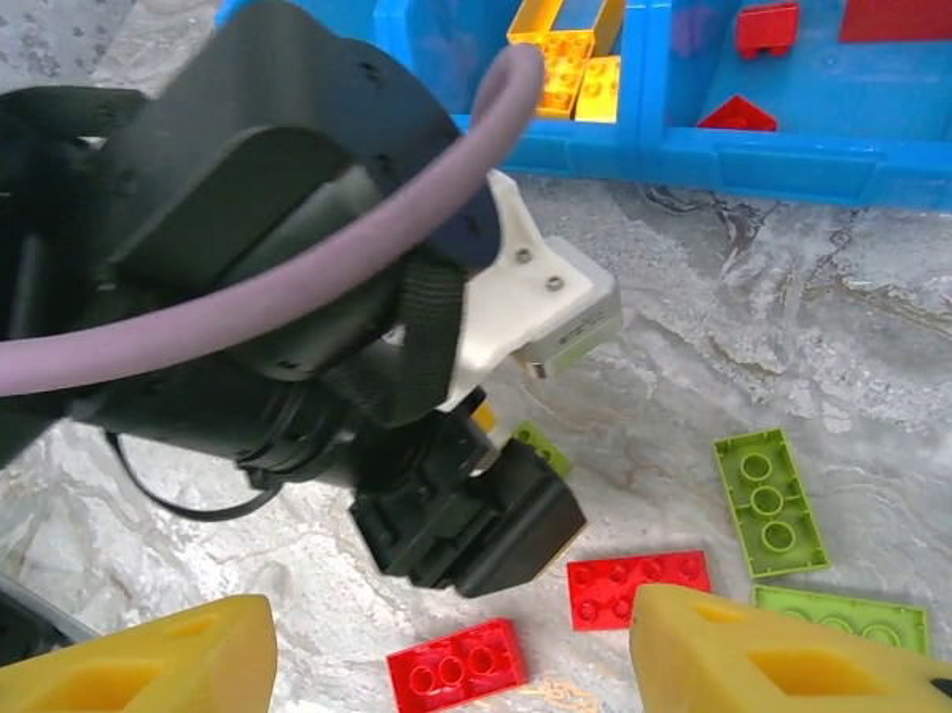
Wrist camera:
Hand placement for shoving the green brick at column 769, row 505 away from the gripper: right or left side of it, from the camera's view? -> Left
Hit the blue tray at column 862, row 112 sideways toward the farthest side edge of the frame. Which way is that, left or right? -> Left
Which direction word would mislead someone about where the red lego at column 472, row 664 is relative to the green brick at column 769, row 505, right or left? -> Right
